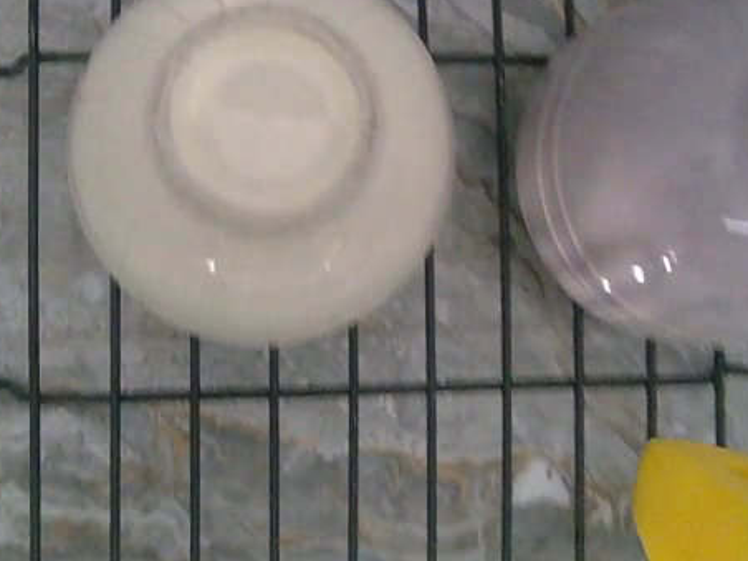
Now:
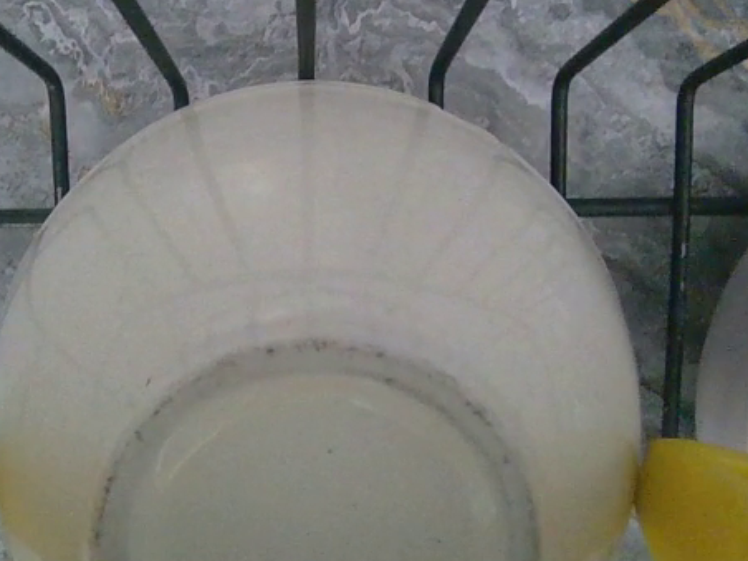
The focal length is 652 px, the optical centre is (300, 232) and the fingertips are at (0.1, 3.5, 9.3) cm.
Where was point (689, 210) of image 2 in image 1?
[501, 59]
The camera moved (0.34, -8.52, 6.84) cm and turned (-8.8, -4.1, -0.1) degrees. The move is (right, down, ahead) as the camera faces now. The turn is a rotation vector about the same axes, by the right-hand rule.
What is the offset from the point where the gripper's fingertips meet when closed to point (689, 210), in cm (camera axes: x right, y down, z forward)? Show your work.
Same point in image 1: (501, 59)
Lens distortion: small
Corrected for the turn = (501, 59) rotated by (8.8, 4.1, 0.1) degrees = (567, -60)
Shift in y = -60 - 210 = -270 px
Pixels from centre = -60 - 232 = -292 px
Depth = (focal length * move down - pixels from centre * move ahead) / shift = (652 * (-8.52) - (-292) * 6.84) / (-270) = (-5555.04 - (-1997.28)) / (-270) = -3557.76 / (-270) = 13.2 cm
Right of the camera = (x - centre x) * depth / focal length = (689 - 300) * 13.2 / 652 = 7.9 cm
Down from the camera = (y - centre y) * depth / focal length = (210 - 232) * 13.2 / 652 = -0.4 cm
Offset = (right, down, depth) - fingertips = (7.9, -0.4, 13.2) - (0.1, 3.5, 9.3) = (7.8, -3.9, 3.9) cm
Would closing now pinch that exact spot? no
